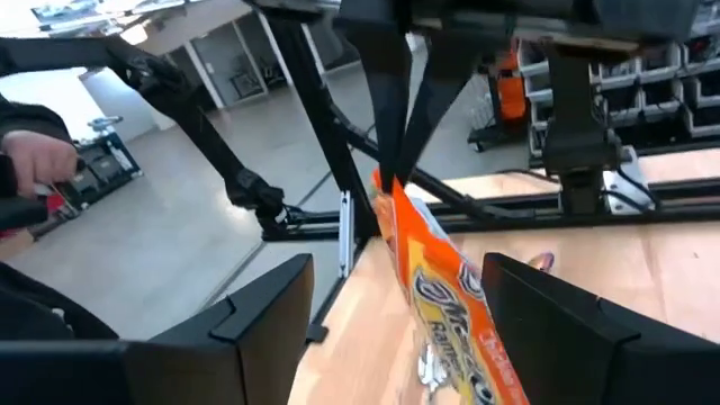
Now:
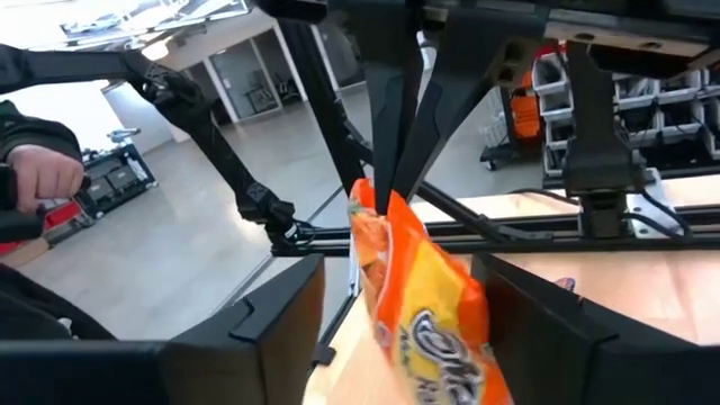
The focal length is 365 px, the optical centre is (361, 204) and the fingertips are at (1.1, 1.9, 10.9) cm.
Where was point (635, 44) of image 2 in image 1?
[585, 43]
